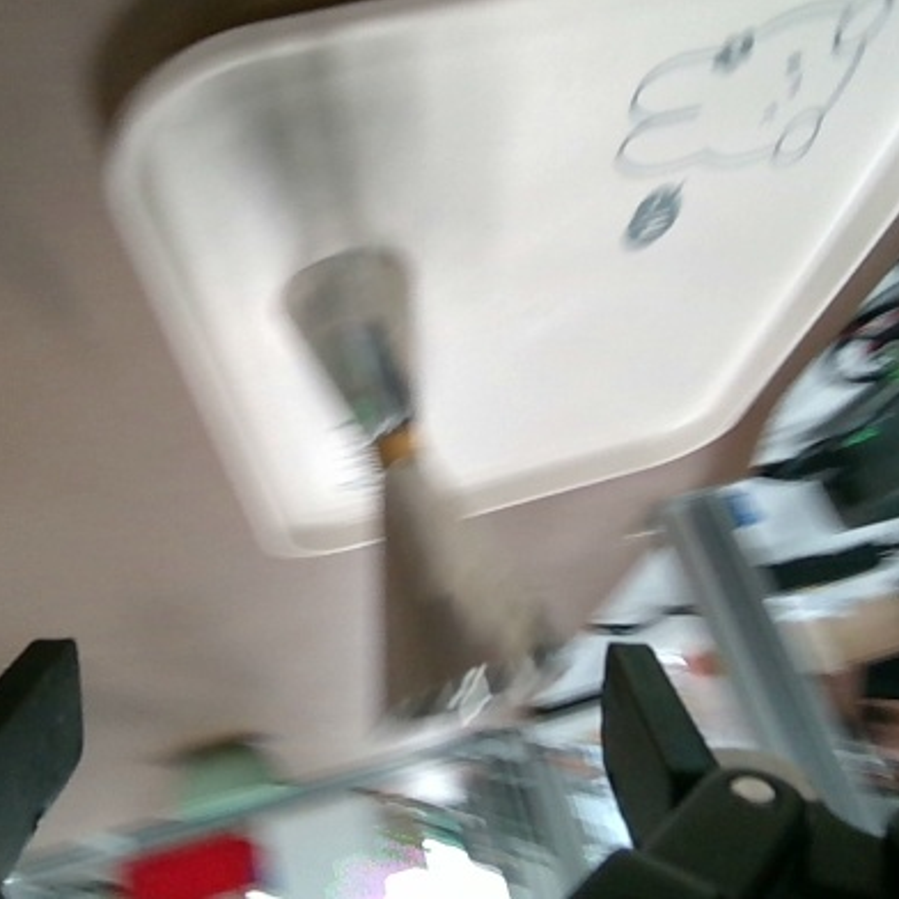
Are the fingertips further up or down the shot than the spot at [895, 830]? up
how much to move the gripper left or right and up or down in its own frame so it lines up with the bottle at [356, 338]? left by 0.1 centimetres; up by 6.1 centimetres
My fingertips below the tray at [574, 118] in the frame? yes
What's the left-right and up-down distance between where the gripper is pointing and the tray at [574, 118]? right by 5.2 centimetres; up by 11.5 centimetres
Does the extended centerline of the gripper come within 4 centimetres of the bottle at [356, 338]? no
